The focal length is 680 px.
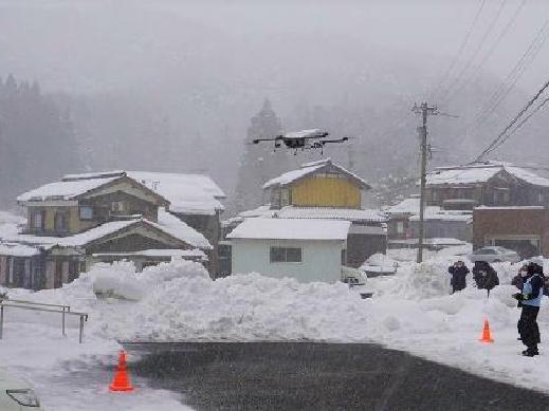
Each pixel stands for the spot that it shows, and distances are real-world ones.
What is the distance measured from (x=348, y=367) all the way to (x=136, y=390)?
182 inches

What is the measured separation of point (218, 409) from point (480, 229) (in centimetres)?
4146

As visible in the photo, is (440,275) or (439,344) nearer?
(439,344)

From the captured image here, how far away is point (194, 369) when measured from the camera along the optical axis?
13.0 meters

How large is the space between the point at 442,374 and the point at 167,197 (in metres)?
39.3

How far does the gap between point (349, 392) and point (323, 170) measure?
1535 inches

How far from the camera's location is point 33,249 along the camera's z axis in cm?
3877

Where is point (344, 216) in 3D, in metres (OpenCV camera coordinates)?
(4.92, 0.75, 47.70)

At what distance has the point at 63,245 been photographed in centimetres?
3756

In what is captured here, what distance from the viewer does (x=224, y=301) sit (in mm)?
20157

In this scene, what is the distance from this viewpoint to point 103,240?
37755 mm

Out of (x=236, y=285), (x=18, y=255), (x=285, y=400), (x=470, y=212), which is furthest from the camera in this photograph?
(x=470, y=212)

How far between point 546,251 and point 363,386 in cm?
3977

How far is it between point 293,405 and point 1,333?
7.42 m

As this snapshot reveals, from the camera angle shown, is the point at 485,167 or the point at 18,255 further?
the point at 485,167

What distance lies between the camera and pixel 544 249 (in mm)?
47123

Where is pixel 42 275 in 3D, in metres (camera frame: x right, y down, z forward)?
(-13.37, 4.03, 39.23)

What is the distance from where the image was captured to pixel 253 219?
1575 inches

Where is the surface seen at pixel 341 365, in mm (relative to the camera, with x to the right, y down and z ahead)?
(1358, 3255, 13792)

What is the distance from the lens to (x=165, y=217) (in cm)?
4555

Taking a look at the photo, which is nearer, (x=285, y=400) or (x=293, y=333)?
(x=285, y=400)

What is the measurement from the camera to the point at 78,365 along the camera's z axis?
1260 centimetres

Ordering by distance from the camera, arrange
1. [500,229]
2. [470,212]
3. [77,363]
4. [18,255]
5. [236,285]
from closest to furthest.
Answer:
[77,363] < [236,285] < [18,255] < [500,229] < [470,212]
